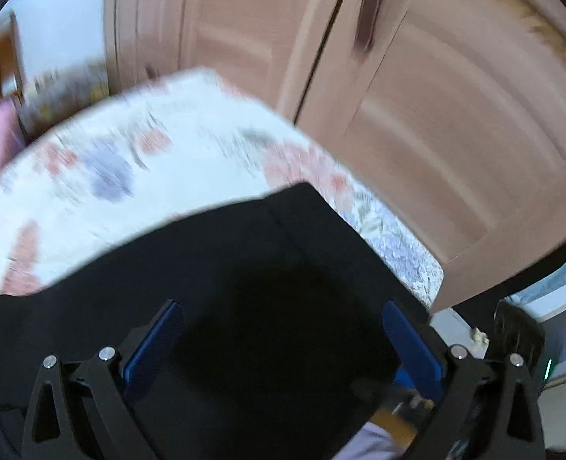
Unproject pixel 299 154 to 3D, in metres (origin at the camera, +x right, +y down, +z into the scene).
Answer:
(0.021, -0.097, 0.301)

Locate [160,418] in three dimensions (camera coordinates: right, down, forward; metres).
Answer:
(-0.081, 0.124, 0.106)

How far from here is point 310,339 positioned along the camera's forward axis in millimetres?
169

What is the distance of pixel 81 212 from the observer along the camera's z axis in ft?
0.621

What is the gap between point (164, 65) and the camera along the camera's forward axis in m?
0.517

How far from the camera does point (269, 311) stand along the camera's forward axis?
0.176 metres

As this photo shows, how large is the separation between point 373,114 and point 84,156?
37.2 cm

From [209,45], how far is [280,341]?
52.4cm

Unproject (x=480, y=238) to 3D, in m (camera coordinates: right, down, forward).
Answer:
(0.240, 0.009, 0.220)

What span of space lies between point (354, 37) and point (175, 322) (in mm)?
319

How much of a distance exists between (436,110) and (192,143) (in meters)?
0.288

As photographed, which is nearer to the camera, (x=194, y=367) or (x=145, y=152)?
(x=194, y=367)

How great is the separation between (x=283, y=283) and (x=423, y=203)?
209mm

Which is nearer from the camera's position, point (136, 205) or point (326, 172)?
point (136, 205)

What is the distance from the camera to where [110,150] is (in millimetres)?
236

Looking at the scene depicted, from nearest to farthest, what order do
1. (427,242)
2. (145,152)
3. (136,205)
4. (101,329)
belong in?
(101,329) < (136,205) < (145,152) < (427,242)

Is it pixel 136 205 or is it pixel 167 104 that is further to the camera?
pixel 167 104

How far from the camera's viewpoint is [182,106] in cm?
30.4

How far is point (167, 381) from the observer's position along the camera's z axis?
129 mm

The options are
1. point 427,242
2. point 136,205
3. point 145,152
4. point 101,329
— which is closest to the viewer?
point 101,329

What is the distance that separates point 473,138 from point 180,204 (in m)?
0.314

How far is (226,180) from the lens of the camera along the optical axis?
0.253 m

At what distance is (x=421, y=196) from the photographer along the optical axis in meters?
0.266
